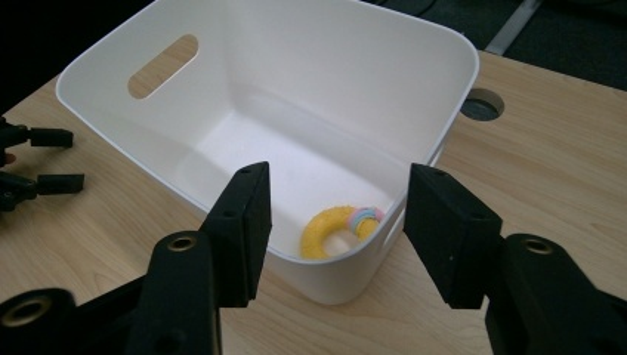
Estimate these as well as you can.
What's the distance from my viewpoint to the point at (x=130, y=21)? Looks like 25.7 centimeters.
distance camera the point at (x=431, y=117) About 26.5 centimeters.
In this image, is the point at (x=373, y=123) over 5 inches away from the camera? yes
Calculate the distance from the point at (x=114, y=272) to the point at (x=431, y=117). It's about 32.5 centimeters.
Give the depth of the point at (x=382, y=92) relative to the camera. It's 28.2 centimeters away.
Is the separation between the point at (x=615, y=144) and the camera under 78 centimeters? yes
